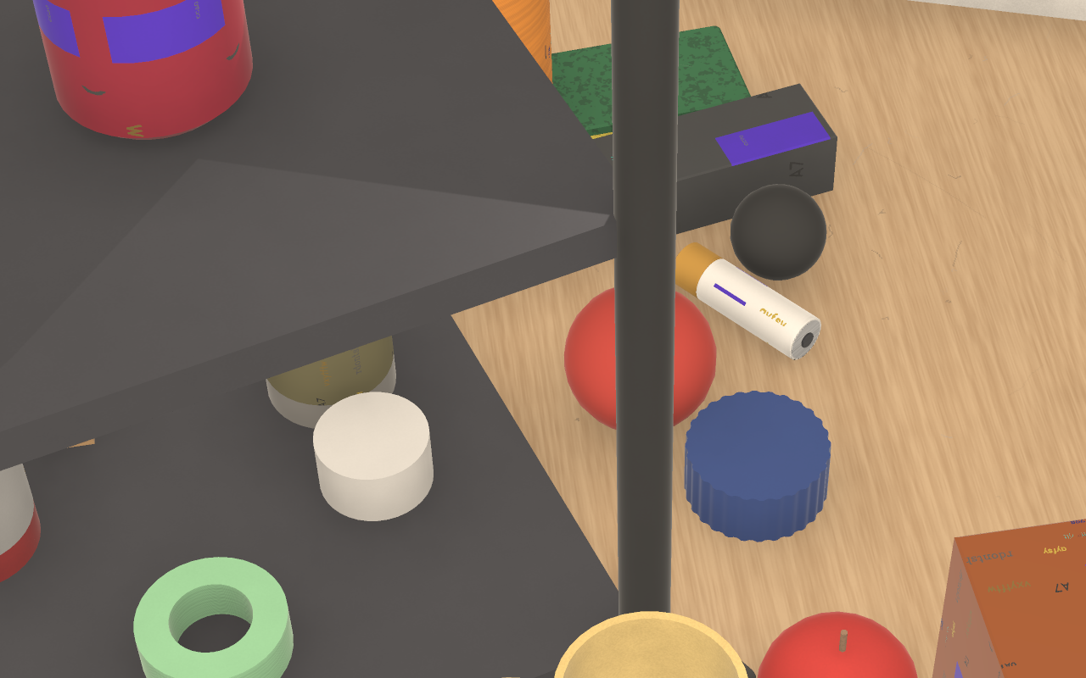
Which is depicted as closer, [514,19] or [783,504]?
[783,504]

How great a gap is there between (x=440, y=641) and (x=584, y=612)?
0.057m

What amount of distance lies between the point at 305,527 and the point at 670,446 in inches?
7.60

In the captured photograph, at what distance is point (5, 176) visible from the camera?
736 mm

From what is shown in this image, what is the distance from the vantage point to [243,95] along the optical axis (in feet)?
2.494

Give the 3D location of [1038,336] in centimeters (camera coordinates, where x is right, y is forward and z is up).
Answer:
(21.6, 99.9, 0.1)

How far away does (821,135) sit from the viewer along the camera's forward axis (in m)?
1.043

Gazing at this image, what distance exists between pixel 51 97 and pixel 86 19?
6.5cm

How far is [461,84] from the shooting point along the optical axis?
76.1cm

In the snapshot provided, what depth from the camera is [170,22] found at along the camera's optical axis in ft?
2.325

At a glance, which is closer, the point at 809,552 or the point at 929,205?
the point at 809,552

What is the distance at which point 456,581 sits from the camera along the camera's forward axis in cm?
89.7

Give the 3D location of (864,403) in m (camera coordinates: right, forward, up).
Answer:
(0.137, 0.975, -0.028)

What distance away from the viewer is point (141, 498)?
0.931 meters

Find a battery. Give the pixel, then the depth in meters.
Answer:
(747, 301), 0.993 meters

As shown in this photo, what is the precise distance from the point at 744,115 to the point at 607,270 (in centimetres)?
9.8

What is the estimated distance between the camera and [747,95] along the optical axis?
1.070 m
